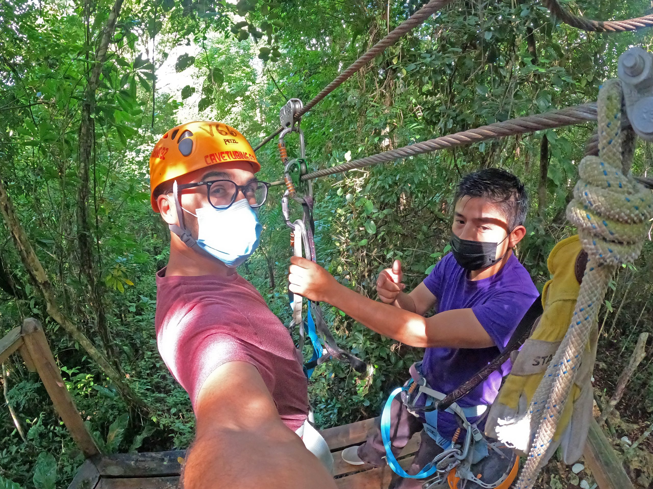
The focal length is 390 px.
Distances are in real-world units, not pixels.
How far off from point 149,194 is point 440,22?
103 inches

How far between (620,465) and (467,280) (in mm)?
882

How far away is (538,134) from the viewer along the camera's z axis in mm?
1967

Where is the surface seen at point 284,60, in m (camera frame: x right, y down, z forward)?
(-0.66, -2.88, 6.13)

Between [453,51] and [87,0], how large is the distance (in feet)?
7.36

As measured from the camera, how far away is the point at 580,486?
2.44 m

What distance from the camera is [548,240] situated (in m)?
2.21

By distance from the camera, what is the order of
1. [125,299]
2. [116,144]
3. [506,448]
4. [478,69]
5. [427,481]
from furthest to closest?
[125,299], [116,144], [478,69], [427,481], [506,448]

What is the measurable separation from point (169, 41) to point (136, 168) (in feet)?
6.89

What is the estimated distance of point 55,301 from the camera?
2.44 meters

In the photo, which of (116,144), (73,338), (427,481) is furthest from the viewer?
(116,144)

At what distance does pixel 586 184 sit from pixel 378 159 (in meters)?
0.60

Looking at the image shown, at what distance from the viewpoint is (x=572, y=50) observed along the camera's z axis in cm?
233

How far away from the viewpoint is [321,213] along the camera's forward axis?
3.33 m

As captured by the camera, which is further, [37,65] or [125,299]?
[125,299]

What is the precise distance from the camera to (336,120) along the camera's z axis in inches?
126

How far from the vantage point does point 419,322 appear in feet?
4.17

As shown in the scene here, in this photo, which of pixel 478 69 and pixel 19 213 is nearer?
pixel 478 69

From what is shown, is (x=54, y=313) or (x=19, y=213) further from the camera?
(x=19, y=213)

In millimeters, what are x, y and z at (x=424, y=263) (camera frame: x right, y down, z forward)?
(668, 128, 2691)

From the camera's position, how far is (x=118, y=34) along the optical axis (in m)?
2.56

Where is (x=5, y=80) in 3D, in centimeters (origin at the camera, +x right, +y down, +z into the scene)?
(-210, -108, 258)

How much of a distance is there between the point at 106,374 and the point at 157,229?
13.7 feet
